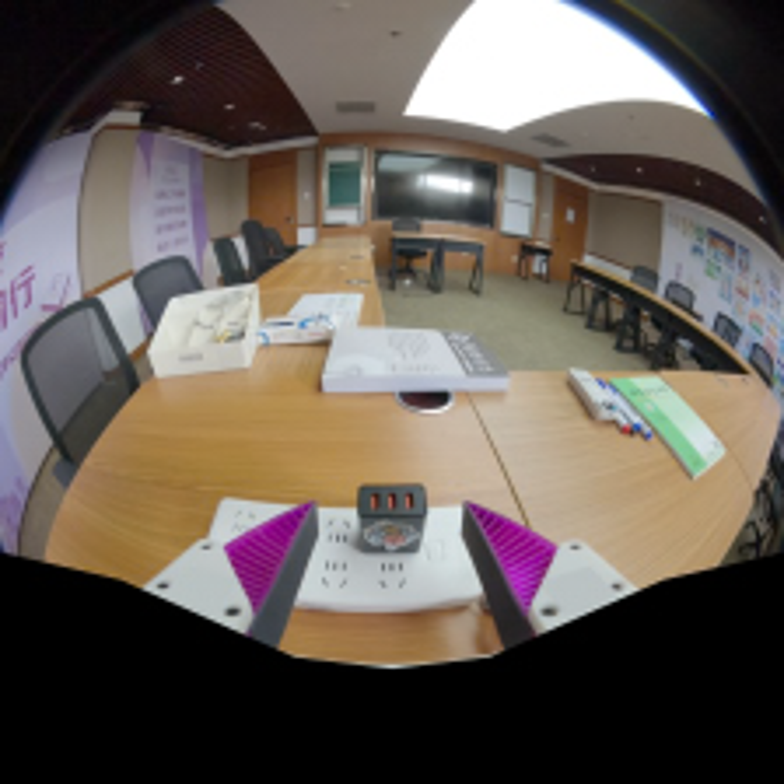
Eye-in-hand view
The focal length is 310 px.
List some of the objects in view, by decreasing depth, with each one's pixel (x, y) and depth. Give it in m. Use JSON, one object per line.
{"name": "black television screen", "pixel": [428, 187], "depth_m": 4.457}
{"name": "black mesh chair", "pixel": [411, 257], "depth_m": 4.004}
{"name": "black mesh chair", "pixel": [274, 239], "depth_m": 2.670}
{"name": "black mesh chair", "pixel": [624, 323], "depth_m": 2.584}
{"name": "black mesh chair", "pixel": [257, 243], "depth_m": 2.130}
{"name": "black mesh chair", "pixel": [232, 271], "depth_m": 1.624}
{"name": "black mesh chair", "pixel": [155, 285], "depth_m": 0.986}
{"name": "white thick book", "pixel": [341, 309], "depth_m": 0.749}
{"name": "white thick book", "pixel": [358, 358], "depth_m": 0.477}
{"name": "white box", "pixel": [169, 355], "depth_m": 0.445}
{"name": "white power strip", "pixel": [593, 397], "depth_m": 0.410}
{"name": "white power strip", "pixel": [341, 579], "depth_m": 0.186}

